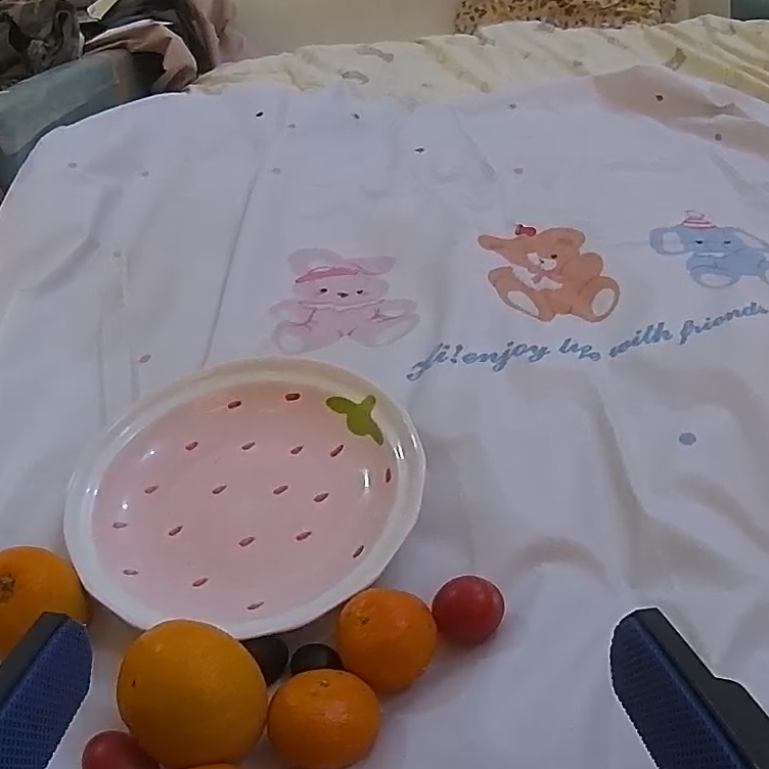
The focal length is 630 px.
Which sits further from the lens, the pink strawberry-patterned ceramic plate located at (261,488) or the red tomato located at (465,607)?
The pink strawberry-patterned ceramic plate
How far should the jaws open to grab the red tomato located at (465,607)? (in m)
About 0.030 meters
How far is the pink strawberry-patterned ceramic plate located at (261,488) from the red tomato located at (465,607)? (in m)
About 0.148 meters
